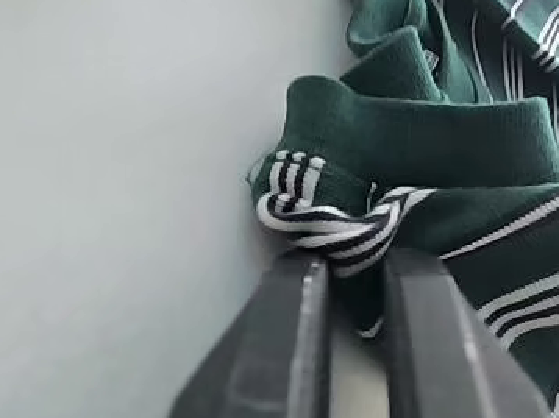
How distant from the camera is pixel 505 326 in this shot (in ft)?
0.305

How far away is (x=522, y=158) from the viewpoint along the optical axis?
101 mm

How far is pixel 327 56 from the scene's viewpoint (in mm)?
149

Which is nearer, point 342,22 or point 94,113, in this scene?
point 94,113

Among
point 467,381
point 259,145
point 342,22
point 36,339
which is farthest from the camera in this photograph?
point 342,22

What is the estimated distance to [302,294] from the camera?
0.245 feet

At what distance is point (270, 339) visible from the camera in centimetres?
6.6

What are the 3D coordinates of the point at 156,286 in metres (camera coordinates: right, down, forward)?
(-0.022, 0.014, 0.091)

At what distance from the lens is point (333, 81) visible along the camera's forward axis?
11.3 cm

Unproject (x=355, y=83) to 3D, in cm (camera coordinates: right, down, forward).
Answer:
(2.0, -3.3, 12.7)

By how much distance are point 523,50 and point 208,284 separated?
6.11 inches

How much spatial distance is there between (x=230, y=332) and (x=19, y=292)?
39 mm

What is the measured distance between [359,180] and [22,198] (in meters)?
0.066

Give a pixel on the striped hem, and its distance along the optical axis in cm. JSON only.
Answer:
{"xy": [353, 262], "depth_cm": 9.4}

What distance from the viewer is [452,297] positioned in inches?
2.71

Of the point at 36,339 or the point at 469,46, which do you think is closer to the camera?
the point at 36,339

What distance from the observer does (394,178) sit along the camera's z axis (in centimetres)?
10.8

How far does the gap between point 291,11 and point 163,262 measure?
97 millimetres
